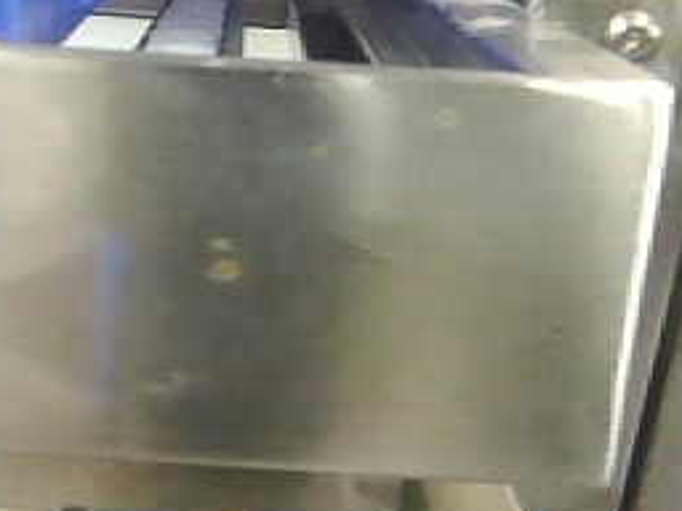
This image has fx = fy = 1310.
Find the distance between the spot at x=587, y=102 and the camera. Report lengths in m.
0.215 m.
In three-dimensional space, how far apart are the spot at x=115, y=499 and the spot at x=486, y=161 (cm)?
9.4 cm.
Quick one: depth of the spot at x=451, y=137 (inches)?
8.4 in.
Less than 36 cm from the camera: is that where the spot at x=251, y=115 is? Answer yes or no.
Yes.
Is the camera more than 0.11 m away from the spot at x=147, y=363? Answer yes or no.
Yes.
